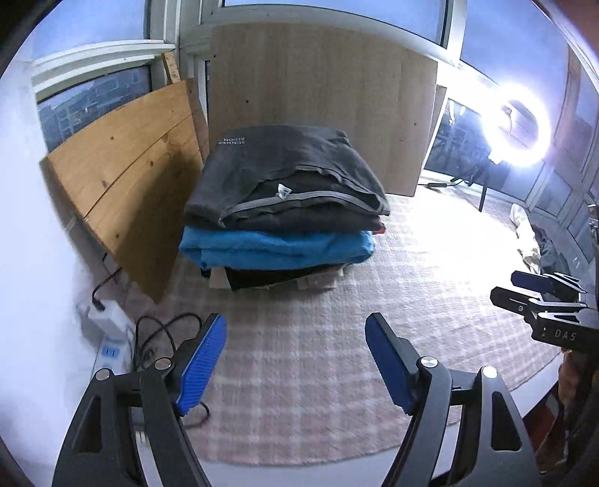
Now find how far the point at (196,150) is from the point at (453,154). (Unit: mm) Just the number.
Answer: 828
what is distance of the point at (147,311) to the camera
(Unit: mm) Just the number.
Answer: 284
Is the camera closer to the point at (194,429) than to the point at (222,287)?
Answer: yes
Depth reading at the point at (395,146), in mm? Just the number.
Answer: 507
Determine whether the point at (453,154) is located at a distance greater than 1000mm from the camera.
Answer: no
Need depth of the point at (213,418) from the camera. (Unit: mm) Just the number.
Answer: 207
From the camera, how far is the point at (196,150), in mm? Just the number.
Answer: 457
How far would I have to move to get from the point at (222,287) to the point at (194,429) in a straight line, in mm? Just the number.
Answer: 208
